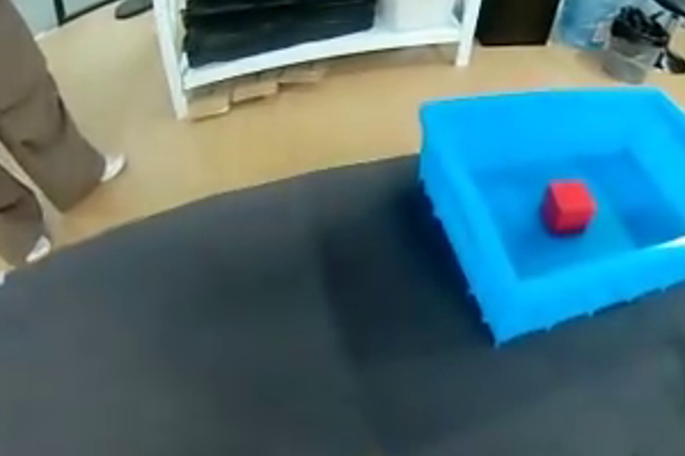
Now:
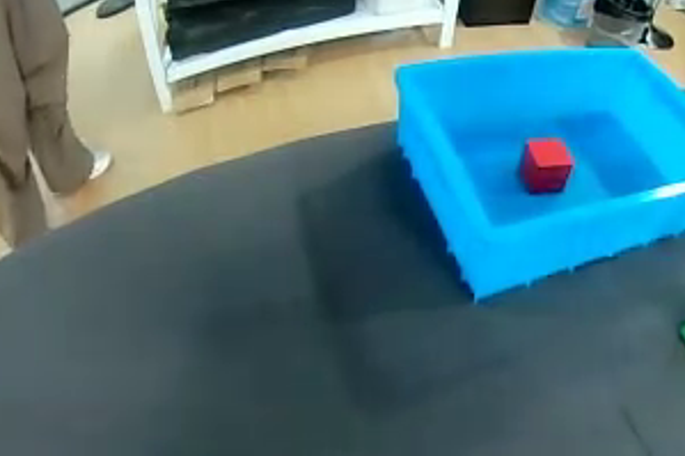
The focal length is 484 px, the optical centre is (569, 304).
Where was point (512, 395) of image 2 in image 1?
[528, 439]
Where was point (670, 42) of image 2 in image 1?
[684, 67]
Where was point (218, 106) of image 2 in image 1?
[233, 116]
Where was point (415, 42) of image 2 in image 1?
[432, 60]
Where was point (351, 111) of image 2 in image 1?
[368, 128]
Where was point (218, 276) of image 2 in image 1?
[236, 306]
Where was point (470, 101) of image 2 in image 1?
[492, 139]
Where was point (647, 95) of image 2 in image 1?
[667, 137]
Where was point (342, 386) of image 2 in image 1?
[361, 425]
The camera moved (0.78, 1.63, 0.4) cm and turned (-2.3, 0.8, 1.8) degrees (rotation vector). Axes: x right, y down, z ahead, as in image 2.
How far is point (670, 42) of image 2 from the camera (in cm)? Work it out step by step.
Match in image 1: (684, 67)
Lens distortion: too large to triangulate
Estimated depth: about 209.2 cm
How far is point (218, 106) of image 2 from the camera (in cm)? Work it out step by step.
Match in image 1: (233, 116)
Lens distortion: too large to triangulate
Estimated depth: about 119.6 cm
